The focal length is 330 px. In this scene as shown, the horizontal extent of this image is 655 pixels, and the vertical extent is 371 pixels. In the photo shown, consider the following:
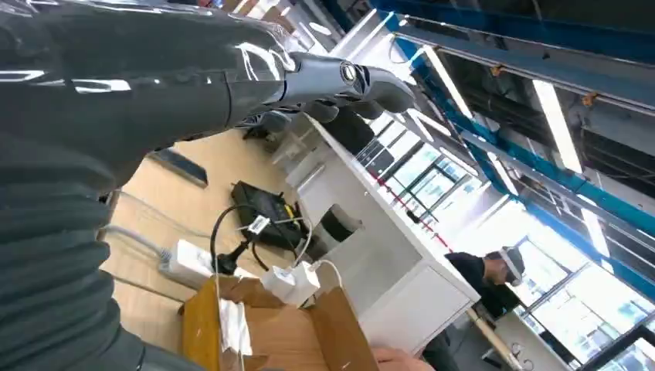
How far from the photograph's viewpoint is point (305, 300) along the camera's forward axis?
0.537 metres

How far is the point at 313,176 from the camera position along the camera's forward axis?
48.27 inches

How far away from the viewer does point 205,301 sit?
0.374m

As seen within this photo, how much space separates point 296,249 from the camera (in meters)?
0.754

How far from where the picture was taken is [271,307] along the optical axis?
0.458 meters

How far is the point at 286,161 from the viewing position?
1.297 meters

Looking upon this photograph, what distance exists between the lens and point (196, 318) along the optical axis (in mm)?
371

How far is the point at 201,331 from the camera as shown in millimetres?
353

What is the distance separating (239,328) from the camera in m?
0.381
